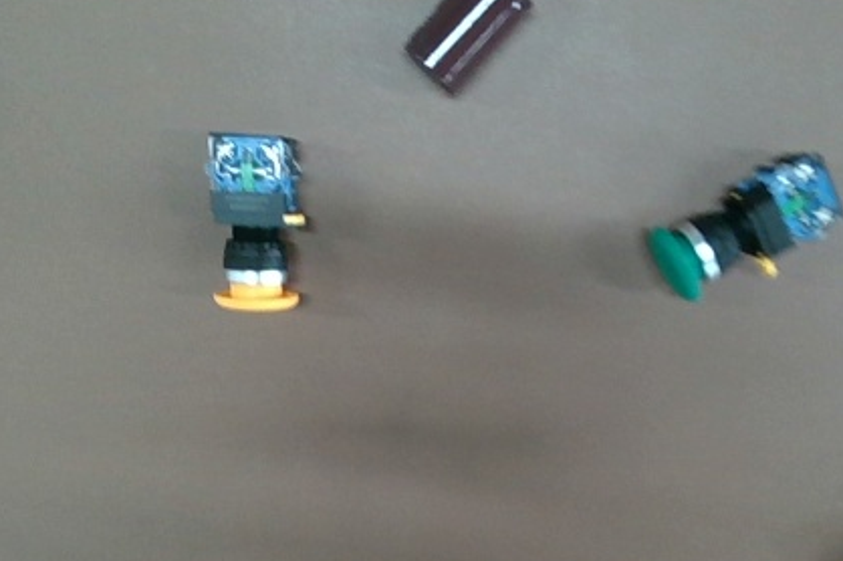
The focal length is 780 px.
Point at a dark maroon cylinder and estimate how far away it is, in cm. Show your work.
Pixel: (485, 7)
Edge pixels: (444, 1), (495, 46)
Apparent size = sqrt((495 - 444)^2 + (46 - 1)^2) = 68 px
Physical size: about 2.8 cm
Distance from the camera = focal length * physical size / apparent size = 780 * 2.8 / 68 = 32.1 cm
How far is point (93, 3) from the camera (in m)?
0.34
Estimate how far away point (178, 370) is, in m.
0.40
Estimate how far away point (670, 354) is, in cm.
39.2
